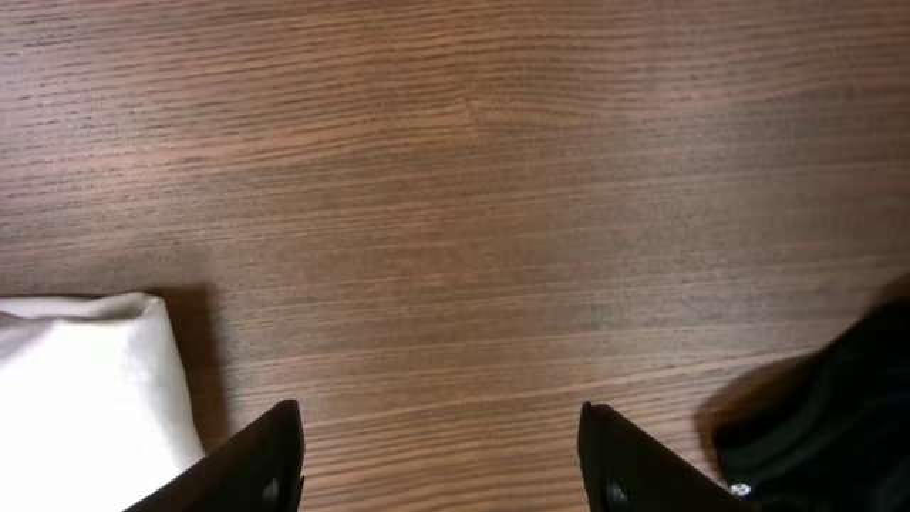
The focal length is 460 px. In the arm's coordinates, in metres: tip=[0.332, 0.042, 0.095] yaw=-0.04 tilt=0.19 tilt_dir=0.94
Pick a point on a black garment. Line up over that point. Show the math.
Black garment: at (816, 454)
Spot straight below the gripper: (425, 269)
Gap right in the image ≈ 0.185 m
Gap up in the image ≈ -0.092 m
Image right, in the arm's axes = (cos(yaw), sin(yaw)) = (cos(-0.04), sin(-0.04)) = (0.999, -0.040)
Image up, in the arm's axes = (-sin(yaw), cos(yaw)) = (0.040, 0.999)
Move = gap right × image right + gap up × image up = 0.185 × (0.999, -0.040) + (-0.092) × (0.040, 0.999) = (0.181, -0.099) m
Goal = tip + move = (0.332, 0.042) + (0.181, -0.099) = (0.513, -0.057) m
Distance to move = √(0.181² + (-0.099)²) = 0.206 m
Lined up to begin with (within 0.02 m)? 0.206 ≥ 0.02, so no
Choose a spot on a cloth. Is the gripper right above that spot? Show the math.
Cloth: at (100, 438)
Spot straight below the gripper: (425, 269)
Gap right in the image ≈ -0.137 m
Gap up in the image ≈ -0.068 m
Image right, in the arm's axes = (cos(yaw), sin(yaw)) = (cos(-0.04), sin(-0.04)) = (0.999, -0.040)
Image up, in the arm's axes = (-sin(yaw), cos(yaw)) = (0.040, 0.999)
Move = gap right × image right + gap up × image up = -0.137 × (0.999, -0.040) + (-0.068) × (0.040, 0.999) = (-0.140, -0.062) m
Goal = tip + move = (0.332, 0.042) + (-0.140, -0.062) = (0.192, -0.020) m
Distance to move = √((-0.140)² + (-0.062)²) = 0.153 m
Lined up (within 0.02 m)? 0.153 ≥ 0.02, so no
